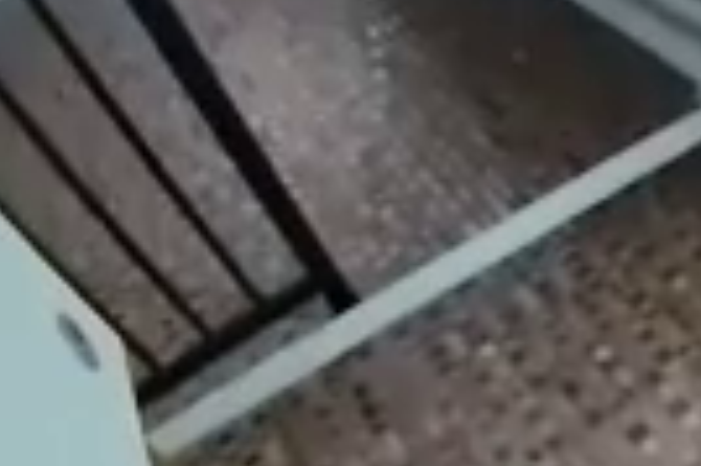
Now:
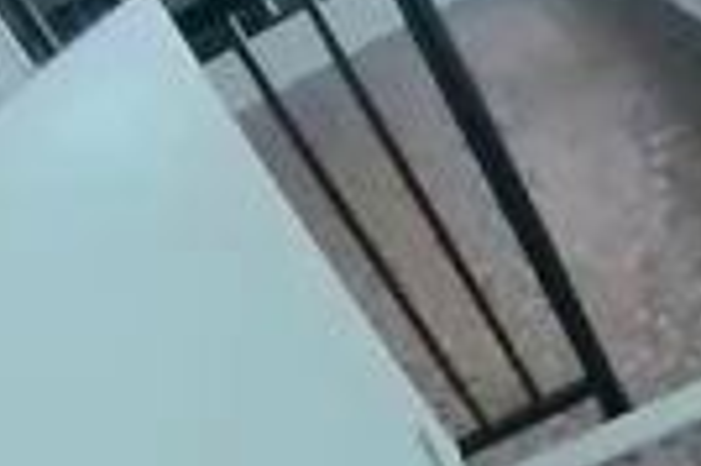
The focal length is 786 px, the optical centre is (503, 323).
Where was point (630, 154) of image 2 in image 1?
[347, 48]
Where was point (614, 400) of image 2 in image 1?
[340, 295]
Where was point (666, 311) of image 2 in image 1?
[390, 202]
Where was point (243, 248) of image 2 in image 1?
out of view
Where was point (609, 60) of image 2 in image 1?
out of view
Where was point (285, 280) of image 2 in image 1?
out of view
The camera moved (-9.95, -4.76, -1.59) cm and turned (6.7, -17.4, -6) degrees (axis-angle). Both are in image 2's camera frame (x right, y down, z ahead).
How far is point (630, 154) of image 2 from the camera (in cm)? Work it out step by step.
Same point in image 1: (347, 48)
Lens distortion: too large to triangulate
Depth ≈ 319.3 cm
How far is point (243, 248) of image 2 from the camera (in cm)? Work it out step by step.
Same point in image 1: out of view, so can't triangulate
Depth ≈ 53.7 cm
